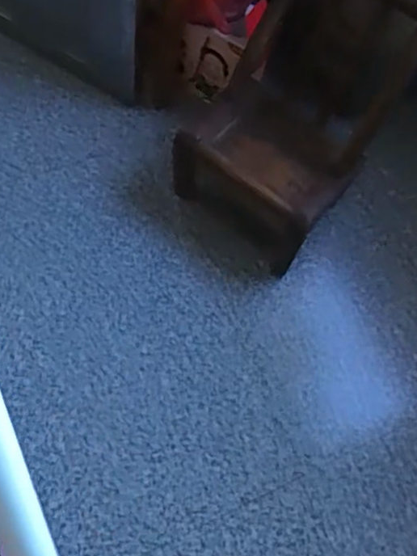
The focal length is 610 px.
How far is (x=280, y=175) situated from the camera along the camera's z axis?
1192 mm

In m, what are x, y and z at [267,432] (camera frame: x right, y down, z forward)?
(0.113, 0.294, 1.185)

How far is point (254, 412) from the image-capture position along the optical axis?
1.197m

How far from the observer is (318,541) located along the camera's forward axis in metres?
1.119

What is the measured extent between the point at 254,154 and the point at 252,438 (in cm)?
55.0

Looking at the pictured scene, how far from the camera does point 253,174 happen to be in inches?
47.24

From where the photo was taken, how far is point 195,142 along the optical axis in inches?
47.98

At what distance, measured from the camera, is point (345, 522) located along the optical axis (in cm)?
114.2

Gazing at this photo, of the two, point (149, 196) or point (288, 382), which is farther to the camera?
point (149, 196)

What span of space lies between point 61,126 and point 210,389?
2.277 ft

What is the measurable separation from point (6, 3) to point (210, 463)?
3.749 feet

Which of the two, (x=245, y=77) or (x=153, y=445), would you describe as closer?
(x=153, y=445)

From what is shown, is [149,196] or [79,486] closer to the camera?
[79,486]

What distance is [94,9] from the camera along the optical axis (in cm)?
140.9

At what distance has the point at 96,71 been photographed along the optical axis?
5.092 ft

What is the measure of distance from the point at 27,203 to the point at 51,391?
415mm

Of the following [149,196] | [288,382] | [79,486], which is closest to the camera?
[79,486]

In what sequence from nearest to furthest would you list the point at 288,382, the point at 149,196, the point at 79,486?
the point at 79,486 → the point at 288,382 → the point at 149,196

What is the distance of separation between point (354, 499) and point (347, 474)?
4.3cm

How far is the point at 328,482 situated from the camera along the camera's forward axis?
1.167m

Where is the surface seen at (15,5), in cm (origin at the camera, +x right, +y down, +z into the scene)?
(-46.4, -65.6, 142.3)

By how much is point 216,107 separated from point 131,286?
0.473 m

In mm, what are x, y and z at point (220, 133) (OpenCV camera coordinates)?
(24, -291, 1213)
